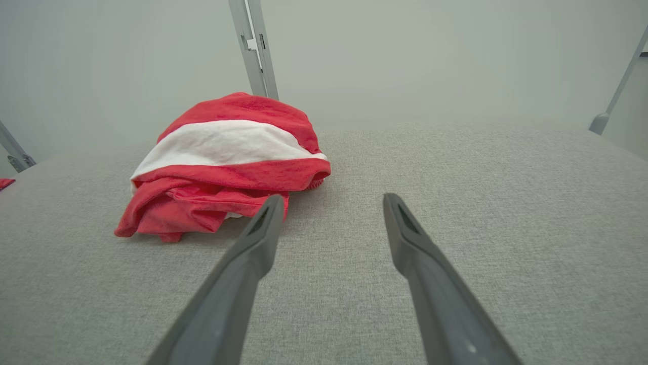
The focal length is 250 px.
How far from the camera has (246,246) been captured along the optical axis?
0.264ft

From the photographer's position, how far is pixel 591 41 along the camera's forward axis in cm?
58.6

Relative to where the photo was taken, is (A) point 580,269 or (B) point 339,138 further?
(B) point 339,138

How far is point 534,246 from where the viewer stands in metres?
0.199

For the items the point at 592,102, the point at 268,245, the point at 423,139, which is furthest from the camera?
the point at 592,102

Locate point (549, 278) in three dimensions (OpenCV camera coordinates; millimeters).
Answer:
(164, 70, 177)

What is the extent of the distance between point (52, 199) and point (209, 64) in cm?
50.2

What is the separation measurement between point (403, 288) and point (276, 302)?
0.305ft

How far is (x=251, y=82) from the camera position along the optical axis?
27.66 inches

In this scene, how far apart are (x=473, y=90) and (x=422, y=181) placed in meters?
0.556

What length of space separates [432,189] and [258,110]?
19.3cm

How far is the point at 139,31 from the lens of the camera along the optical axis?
645mm

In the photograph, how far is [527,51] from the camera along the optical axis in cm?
61.3

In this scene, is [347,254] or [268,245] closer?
[268,245]

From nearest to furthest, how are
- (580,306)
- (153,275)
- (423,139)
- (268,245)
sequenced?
(268,245) → (580,306) → (153,275) → (423,139)

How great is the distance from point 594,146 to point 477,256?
0.282m

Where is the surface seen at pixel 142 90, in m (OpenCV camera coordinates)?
(-0.546, -0.273, 0.733)

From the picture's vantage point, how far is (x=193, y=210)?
7.54 inches

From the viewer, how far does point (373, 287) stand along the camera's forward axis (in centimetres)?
18.5

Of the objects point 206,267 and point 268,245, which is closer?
point 268,245

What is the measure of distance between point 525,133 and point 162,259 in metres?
0.482

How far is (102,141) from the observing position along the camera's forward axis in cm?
84.0

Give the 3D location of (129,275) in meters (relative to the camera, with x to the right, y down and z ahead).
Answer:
(-0.168, 0.081, 0.211)
